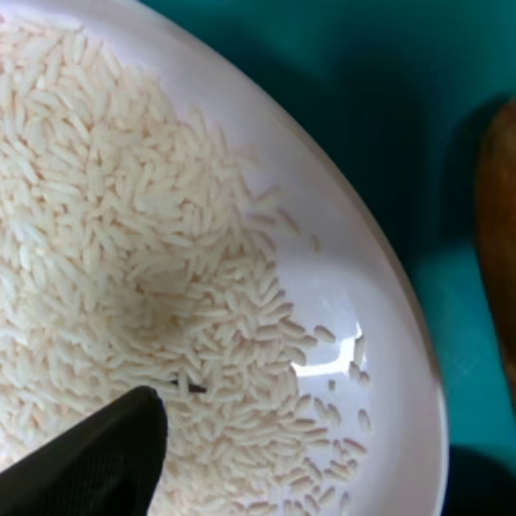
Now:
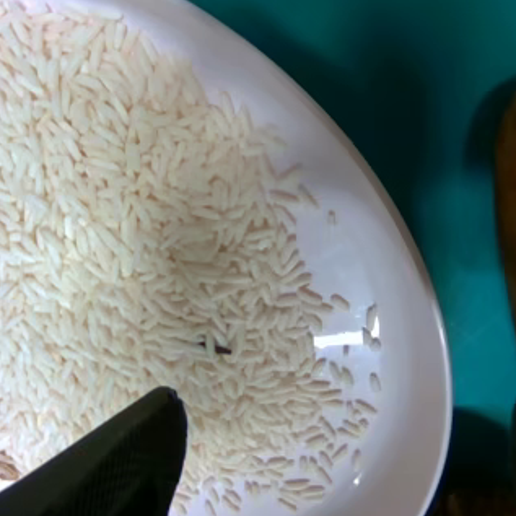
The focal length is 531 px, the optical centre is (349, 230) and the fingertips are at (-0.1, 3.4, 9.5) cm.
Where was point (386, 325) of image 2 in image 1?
[375, 359]
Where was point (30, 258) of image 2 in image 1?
out of view
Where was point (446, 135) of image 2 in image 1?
[436, 154]
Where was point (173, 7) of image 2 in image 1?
[138, 17]
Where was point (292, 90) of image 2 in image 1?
[268, 107]
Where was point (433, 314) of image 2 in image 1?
[425, 349]
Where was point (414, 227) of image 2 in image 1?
[403, 255]
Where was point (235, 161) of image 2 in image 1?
[207, 184]
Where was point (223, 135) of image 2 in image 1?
[194, 156]
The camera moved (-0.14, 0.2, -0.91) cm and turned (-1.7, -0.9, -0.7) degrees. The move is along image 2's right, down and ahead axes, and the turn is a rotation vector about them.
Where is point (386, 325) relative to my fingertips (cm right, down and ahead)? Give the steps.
In image 1: (375, 359)
Lens distortion: small
Corrected for the turn = (375, 359) rotated by (1.7, 0.9, 0.7) degrees = (382, 343)
Parallax in y = 343 - 325 = 18 px
Pixels from centre = 343 - 230 = 113 px
Depth = (focal length * move down - pixels from centre * move ahead) / parallax = (531 * 0.2 - 113 * (-0.91)) / 18 = (106.2 - (-102.83)) / 18 = 209.03 / 18 = 11.6 cm
Right of the camera = (x - centre x) * depth / focal length = (386 - 349) * 11.6 / 531 = 0.8 cm
Down from the camera = (y - centre y) * depth / focal length = (325 - 230) * 11.6 / 531 = 2.1 cm
From the fingertips = (right, down, depth) - fingertips = (0.8, 2.1, 11.6) - (-0.1, 3.4, 9.5) = (0.9, -1.3, 2.1) cm
Between the fingers? no
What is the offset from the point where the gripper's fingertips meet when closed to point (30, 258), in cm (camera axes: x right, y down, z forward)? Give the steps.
In image 1: out of view, so can't triangulate
Estimated depth ~ 11.2 cm
Right of the camera = (x - centre x) * depth / focal length = (30 - 349) * 11.2 / 531 = -6.7 cm
Down from the camera = (y - centre y) * depth / focal length = (258 - 230) * 11.2 / 531 = 0.6 cm
From the fingertips = (right, down, depth) - fingertips = (-6.7, 0.6, 11.2) - (-0.1, 3.4, 9.5) = (-6.6, -2.8, 1.7) cm
Between the fingers? no
